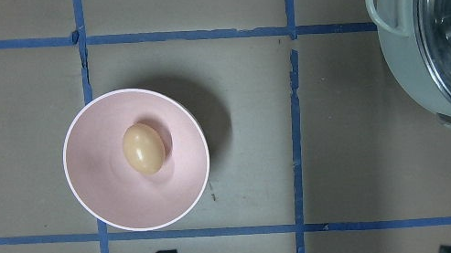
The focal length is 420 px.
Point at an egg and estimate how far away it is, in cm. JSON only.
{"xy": [144, 153], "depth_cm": 46.3}
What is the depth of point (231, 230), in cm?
51.7
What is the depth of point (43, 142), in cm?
49.9
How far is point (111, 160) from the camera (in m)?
0.485
